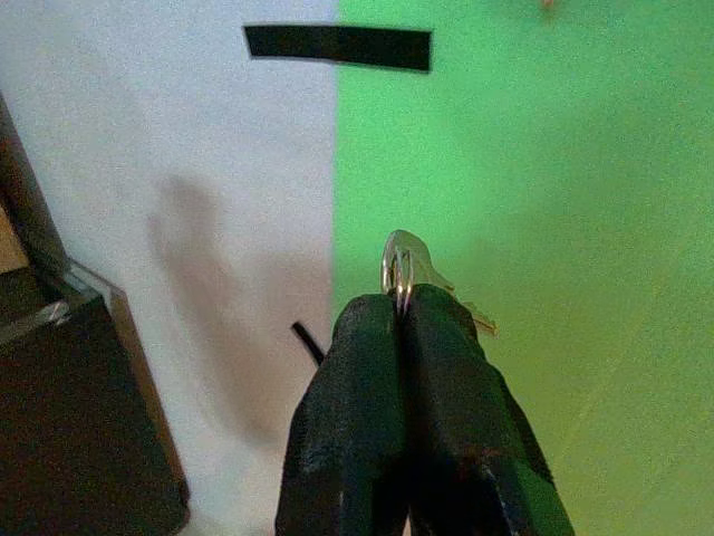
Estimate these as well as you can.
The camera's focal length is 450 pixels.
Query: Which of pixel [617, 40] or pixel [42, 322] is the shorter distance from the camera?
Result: pixel [617, 40]
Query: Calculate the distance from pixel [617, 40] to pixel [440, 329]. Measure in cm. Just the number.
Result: 14.1
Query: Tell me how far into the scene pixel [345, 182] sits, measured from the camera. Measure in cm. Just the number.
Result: 25.7
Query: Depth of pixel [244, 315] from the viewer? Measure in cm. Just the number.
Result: 38.8
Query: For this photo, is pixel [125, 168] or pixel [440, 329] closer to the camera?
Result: pixel [440, 329]
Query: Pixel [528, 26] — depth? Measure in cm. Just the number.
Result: 16.9
